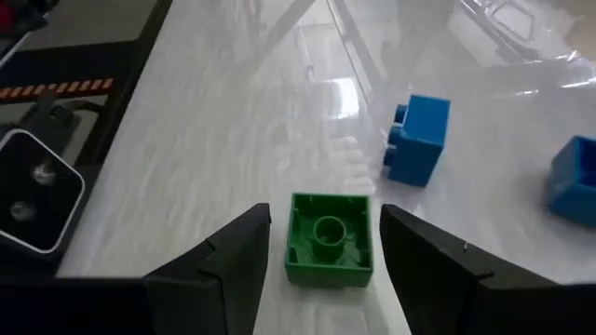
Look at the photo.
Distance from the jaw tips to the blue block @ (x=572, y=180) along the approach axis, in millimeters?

18 millimeters

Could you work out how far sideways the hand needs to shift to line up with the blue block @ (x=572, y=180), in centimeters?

right by 10.3 centimeters

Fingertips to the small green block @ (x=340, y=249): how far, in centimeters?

1.5 centimeters

